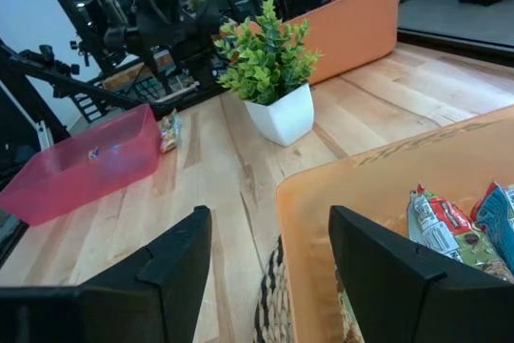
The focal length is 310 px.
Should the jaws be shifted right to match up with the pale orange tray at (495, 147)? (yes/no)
Yes
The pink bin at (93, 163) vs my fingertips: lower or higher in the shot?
Higher
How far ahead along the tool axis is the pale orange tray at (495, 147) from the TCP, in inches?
Roughly 4.3 in
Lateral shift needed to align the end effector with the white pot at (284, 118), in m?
Right: 0.034 m
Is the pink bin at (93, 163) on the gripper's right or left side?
Left
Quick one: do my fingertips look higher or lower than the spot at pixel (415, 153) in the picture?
Lower
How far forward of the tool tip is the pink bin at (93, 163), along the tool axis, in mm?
Roughly 347 mm
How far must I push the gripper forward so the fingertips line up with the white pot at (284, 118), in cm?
Roughly 28.6 cm
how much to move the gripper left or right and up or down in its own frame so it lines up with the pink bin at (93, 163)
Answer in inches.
Left: 9.7 in / down: 4.0 in
